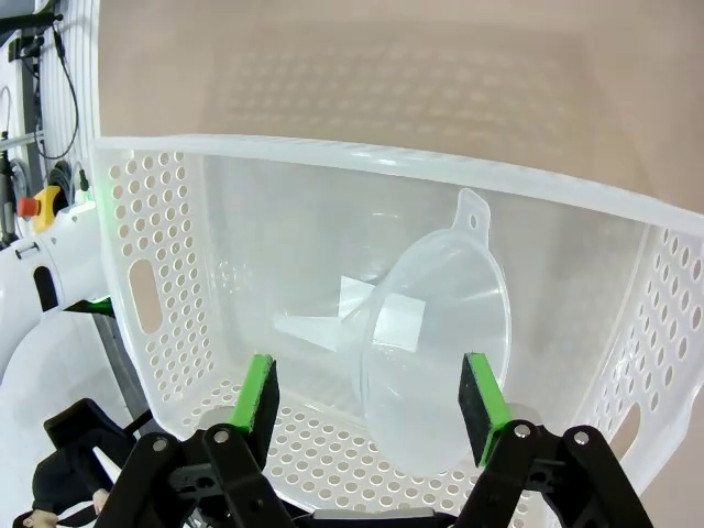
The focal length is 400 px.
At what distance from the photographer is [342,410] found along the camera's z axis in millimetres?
275

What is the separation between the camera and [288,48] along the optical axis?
0.612 ft

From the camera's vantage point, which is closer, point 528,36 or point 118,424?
point 528,36

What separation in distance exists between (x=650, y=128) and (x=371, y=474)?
0.814 ft

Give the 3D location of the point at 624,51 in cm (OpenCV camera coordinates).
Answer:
(11.2, -9.1, 11.9)

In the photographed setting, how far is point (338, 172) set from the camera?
0.667 ft

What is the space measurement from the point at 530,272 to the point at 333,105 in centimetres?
12.8

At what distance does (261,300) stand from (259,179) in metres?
0.084

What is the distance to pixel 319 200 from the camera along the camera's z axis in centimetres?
21.6

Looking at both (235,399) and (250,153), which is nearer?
(250,153)

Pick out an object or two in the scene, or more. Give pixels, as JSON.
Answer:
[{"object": "clear funnel", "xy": [440, 319]}]

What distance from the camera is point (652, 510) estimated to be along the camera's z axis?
185mm

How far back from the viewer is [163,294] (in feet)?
0.806

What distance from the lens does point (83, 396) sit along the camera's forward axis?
227.2 centimetres

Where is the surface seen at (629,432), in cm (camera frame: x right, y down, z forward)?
(13.7, 8.0, 15.1)

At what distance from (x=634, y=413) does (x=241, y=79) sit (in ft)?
0.906

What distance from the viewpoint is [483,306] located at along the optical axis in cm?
19.5

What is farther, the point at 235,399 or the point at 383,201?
the point at 235,399
